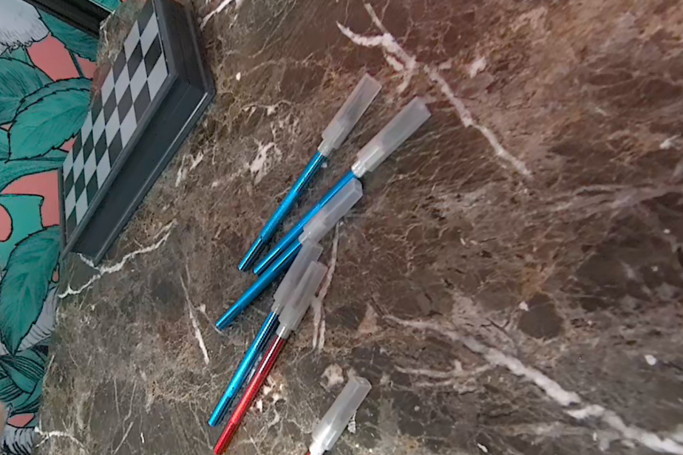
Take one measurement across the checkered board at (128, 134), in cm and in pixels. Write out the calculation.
Real size ≈ 24.6 cm
Edge pixels: (65, 247), (191, 25)
Apparent size = √((191 − 65)² + (247 − 25)²) = 255 px
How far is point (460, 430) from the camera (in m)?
0.218
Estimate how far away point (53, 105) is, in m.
0.692
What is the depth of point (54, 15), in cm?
68.2
